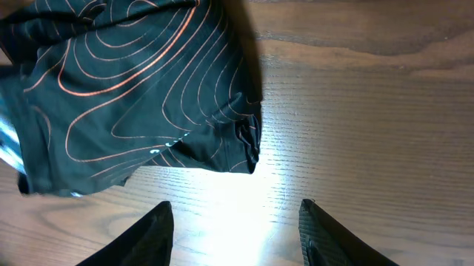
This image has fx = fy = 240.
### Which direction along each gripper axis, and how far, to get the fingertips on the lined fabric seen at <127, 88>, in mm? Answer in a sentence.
Using the gripper's own axes, the move from the fingertips to the lined fabric seen at <127, 88> is 76 mm left, 29 mm up and 95 mm forward.

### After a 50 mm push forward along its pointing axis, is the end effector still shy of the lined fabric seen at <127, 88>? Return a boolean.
true

